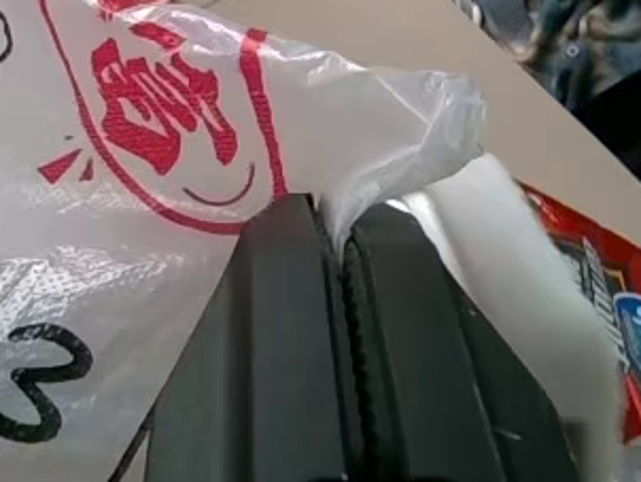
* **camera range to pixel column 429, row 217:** 9.8 cm
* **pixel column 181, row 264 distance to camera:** 10.9 cm
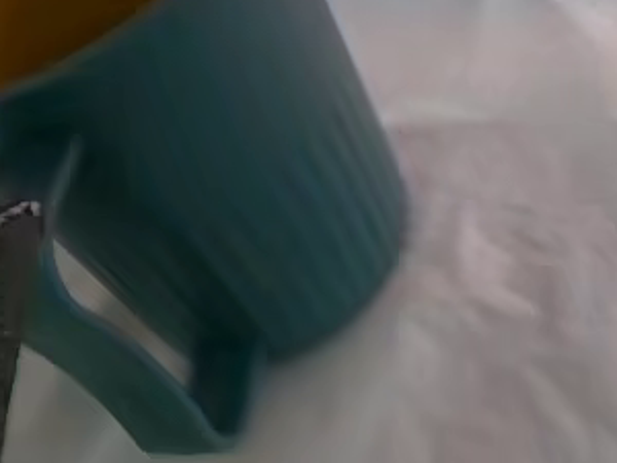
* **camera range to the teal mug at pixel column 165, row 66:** 11.5 cm
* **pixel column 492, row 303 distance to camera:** 15.1 cm
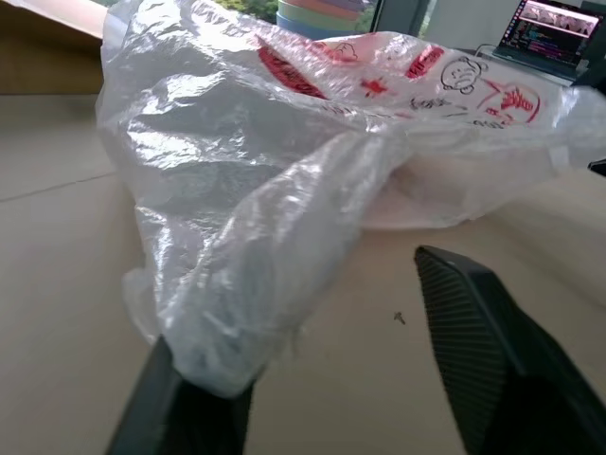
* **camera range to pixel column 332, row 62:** 26.8 cm
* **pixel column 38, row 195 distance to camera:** 19.0 cm
